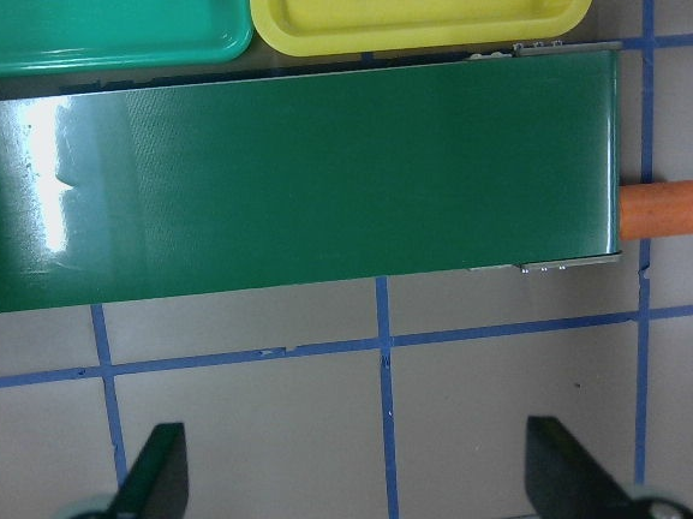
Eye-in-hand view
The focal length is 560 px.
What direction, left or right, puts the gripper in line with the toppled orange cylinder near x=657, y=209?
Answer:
right
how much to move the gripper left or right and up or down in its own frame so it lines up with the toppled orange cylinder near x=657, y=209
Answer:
270 mm to the right and 48 mm up
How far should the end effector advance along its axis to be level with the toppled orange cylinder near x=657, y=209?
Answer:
298 mm
